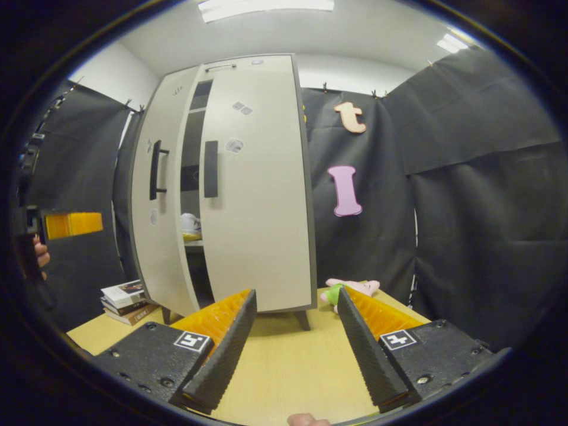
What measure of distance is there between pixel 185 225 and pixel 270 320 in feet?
1.395

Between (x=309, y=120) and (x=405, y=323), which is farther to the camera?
(x=309, y=120)

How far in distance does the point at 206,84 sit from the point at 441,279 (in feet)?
4.999

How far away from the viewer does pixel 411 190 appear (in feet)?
3.064

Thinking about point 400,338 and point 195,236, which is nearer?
point 400,338

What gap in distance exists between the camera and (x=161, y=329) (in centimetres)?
6.3

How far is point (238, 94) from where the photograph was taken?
419 millimetres

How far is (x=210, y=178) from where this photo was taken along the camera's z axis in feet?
1.208

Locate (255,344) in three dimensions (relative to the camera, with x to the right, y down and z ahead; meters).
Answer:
(-0.082, 0.404, 0.393)

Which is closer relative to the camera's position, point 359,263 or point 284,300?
point 284,300

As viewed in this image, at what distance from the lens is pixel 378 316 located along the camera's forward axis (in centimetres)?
8.9

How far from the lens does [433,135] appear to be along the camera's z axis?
27.26 inches

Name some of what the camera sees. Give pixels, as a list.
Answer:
- table (290, 367)

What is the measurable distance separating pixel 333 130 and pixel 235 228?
0.902 meters

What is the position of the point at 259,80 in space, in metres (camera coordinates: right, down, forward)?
(-0.080, -0.457, 0.435)

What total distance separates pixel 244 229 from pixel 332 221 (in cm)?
62.9

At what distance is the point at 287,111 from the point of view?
0.448 m

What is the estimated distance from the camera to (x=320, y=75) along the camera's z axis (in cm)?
104.6
